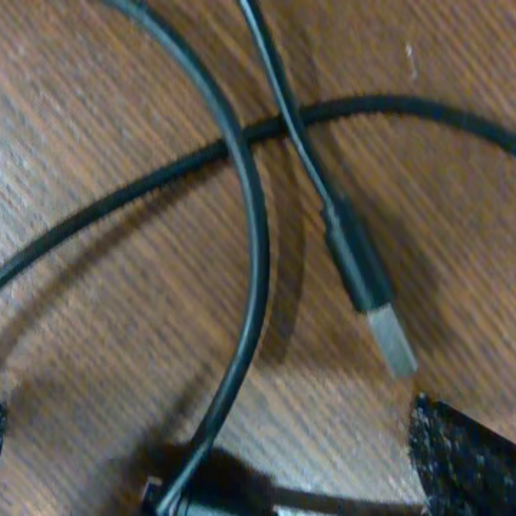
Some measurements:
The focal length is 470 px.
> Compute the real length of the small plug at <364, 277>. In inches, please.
Best guess, 1.5 inches.
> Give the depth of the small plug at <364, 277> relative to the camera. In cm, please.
It's about 8.9 centimetres away.
